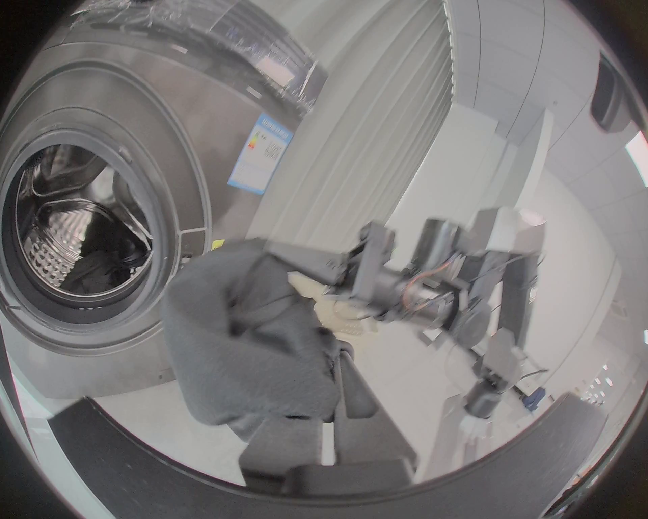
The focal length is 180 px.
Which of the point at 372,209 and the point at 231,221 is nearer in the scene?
the point at 231,221

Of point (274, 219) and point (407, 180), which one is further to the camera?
point (407, 180)

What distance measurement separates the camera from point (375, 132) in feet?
3.290

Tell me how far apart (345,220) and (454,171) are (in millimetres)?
1862

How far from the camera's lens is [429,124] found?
151.2cm

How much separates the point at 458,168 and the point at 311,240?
230.4 cm

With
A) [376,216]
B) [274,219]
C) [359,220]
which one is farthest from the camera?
[376,216]

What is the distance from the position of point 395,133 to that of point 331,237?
3.353 feet

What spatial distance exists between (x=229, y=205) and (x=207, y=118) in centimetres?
12.9

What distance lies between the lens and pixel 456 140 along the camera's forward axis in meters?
1.787

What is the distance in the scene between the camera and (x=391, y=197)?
1.961 metres

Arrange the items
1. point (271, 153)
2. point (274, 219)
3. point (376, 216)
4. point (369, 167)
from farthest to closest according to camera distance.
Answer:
point (376, 216), point (369, 167), point (274, 219), point (271, 153)

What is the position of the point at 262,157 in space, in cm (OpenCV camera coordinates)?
(-9.1, -15.3, 23.3)

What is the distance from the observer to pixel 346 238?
67.61 inches

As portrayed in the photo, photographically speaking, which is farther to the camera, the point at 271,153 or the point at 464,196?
the point at 464,196

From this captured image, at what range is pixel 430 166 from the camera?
2.022 m

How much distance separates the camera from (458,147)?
5.907 feet

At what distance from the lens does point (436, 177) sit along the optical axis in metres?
2.014

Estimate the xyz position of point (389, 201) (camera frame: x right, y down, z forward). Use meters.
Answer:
(0.804, -0.699, 1.995)

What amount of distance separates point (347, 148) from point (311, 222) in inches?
20.66

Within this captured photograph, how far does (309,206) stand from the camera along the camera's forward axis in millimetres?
1027

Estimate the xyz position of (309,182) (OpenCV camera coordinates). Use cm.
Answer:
(-7.6, -43.9, 95.7)

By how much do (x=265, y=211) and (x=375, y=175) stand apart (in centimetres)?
100.2
